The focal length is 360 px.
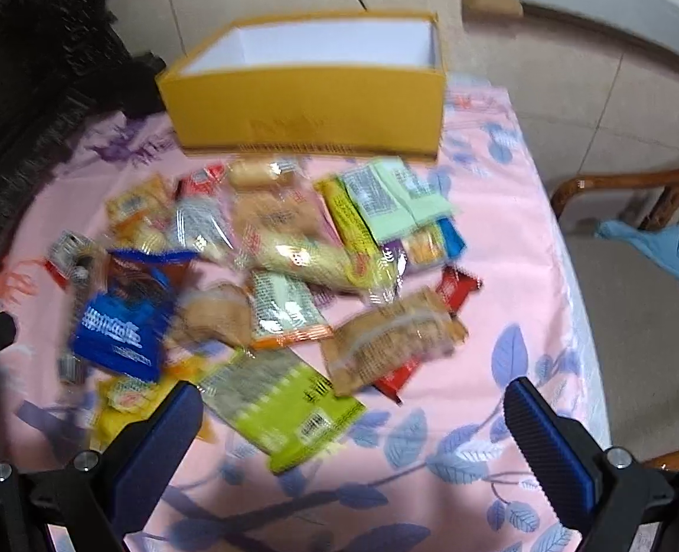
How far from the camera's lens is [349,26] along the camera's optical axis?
17.53 inches

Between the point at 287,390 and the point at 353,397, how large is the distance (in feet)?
0.15

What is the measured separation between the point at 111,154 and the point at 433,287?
1.701 ft

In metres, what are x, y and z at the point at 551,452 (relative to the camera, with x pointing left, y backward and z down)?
(-0.055, -0.074, 0.046)

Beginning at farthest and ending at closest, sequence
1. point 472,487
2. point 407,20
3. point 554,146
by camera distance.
point 554,146 > point 407,20 > point 472,487

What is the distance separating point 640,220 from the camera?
0.74 metres

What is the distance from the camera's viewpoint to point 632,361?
460 millimetres

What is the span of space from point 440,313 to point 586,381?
0.427ft

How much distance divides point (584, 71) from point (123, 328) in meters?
0.76

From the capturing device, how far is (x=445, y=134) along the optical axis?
0.42 m

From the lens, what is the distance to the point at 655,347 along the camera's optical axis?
464mm

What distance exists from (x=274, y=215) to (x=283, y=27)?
0.36 m

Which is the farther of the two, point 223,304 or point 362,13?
point 362,13

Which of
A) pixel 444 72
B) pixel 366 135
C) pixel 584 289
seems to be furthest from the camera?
pixel 584 289

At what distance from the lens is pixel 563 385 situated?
0.22 metres

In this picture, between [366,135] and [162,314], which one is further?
[366,135]

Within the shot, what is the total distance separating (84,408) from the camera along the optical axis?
0.836ft

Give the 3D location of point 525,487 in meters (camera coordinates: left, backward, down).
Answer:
(-0.130, -0.199, 0.149)

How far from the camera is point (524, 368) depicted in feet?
0.82

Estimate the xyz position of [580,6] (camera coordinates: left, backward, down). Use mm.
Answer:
(-363, -346, -418)

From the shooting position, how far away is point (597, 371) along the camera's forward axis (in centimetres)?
23.4

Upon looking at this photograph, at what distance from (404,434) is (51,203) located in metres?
0.57
